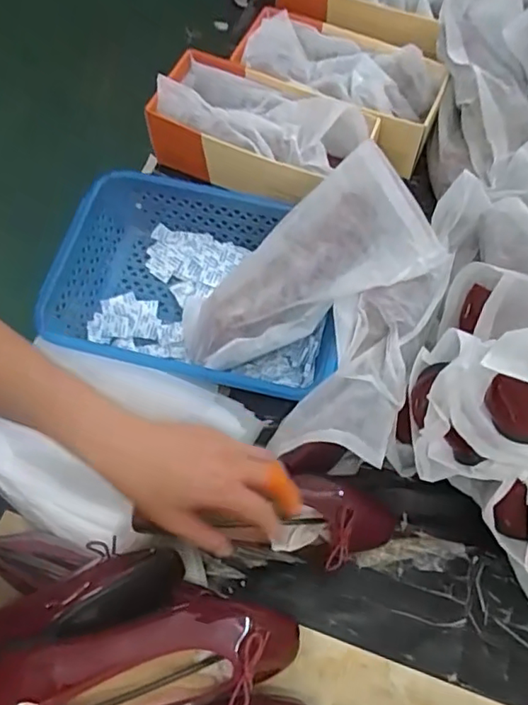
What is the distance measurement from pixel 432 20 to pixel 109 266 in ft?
1.817

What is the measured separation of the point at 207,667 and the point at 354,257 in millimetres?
402

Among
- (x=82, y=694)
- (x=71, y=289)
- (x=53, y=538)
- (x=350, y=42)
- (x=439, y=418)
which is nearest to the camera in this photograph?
(x=82, y=694)

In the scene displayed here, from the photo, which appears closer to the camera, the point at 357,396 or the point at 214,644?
the point at 214,644

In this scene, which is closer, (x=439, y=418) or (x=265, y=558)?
(x=439, y=418)

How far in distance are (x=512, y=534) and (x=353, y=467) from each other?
0.177 m

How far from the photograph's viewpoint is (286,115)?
0.723 metres

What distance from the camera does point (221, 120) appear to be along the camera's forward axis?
0.736 meters

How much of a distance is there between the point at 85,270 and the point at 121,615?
39.7 cm

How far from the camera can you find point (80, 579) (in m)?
0.468

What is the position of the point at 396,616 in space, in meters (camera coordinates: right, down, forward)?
(0.133, 0.265, 0.550)

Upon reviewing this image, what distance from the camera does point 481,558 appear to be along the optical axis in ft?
1.853

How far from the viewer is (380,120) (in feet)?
2.352

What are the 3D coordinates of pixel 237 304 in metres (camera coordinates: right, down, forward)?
(-0.028, -0.051, 0.612)

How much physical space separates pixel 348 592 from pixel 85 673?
0.262m

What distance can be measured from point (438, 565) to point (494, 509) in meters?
0.119

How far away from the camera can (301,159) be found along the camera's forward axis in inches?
26.34

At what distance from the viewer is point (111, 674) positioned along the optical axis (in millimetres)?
430

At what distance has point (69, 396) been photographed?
409mm

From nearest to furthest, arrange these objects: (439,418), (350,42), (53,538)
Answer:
(439,418) < (53,538) < (350,42)

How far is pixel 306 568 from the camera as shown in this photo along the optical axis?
22.71 inches

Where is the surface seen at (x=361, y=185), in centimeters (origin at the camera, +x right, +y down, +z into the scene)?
(9.8, -16.5, 57.4)
